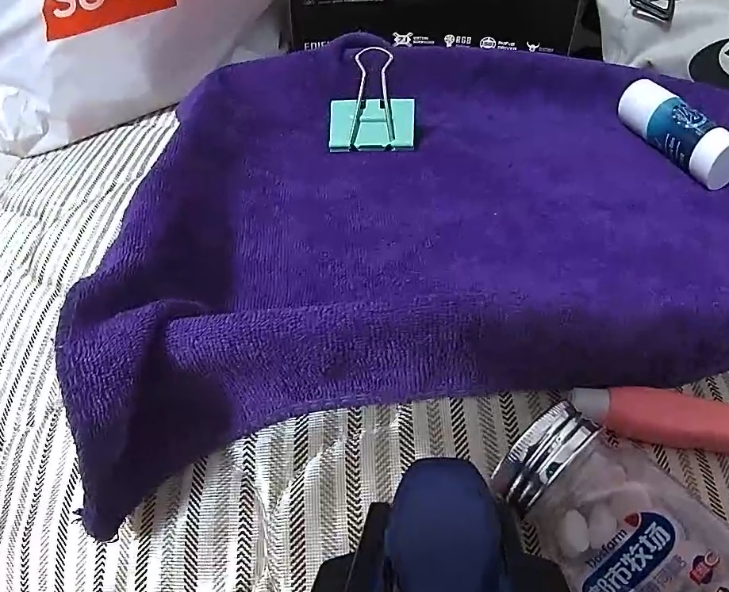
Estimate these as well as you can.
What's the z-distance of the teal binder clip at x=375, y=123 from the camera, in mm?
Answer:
Close to 230 mm.
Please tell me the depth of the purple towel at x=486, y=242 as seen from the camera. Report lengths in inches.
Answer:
Around 7.3 in.
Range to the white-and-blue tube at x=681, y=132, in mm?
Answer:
Approximately 215 mm.
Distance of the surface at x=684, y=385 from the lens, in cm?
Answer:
Roughly 13.9 cm from the viewpoint.
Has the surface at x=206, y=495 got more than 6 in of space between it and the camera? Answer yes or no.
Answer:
no
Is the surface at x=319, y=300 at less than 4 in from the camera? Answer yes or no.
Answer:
no
